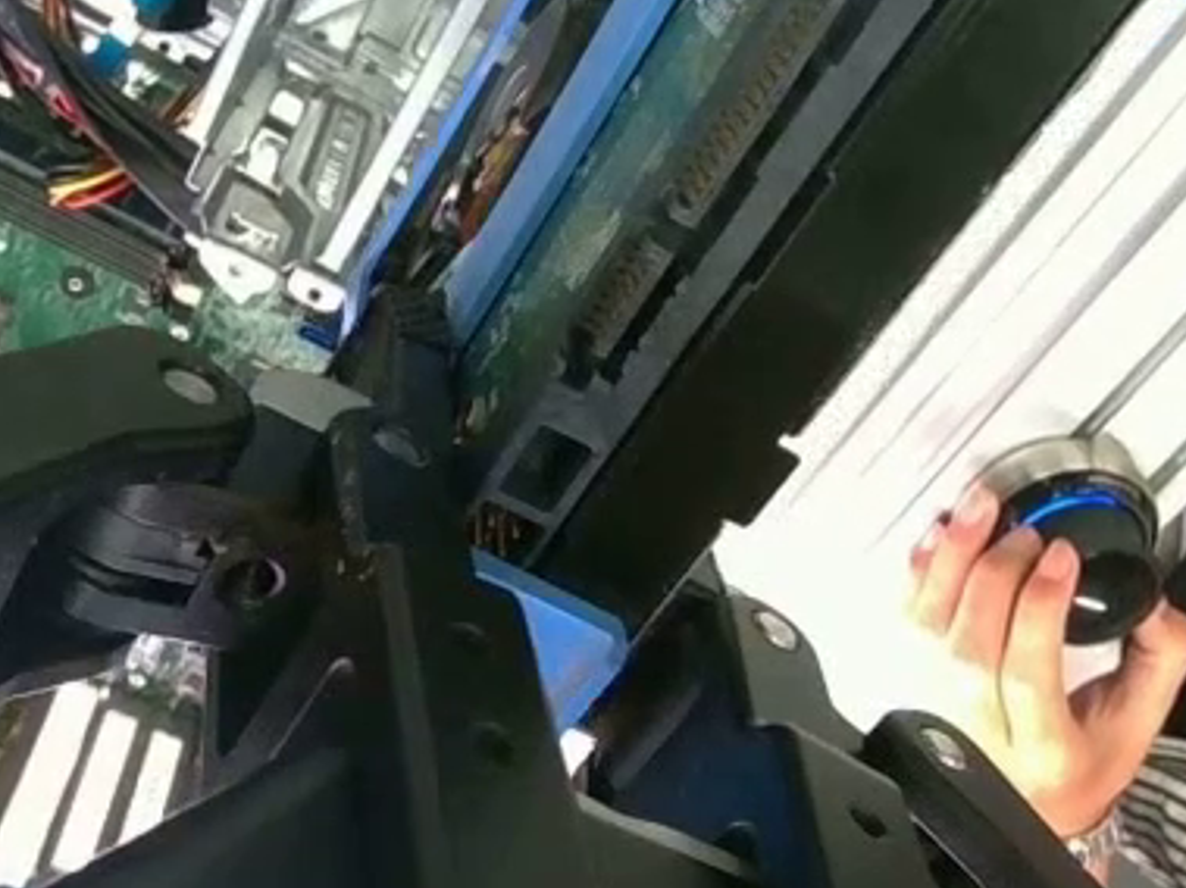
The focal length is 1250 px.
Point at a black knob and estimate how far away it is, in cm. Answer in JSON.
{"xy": [1090, 529], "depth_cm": 44.3}
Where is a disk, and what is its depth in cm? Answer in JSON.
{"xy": [690, 182], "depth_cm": 10.2}
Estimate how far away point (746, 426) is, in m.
0.109
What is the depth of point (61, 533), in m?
0.101
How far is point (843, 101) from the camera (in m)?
0.094
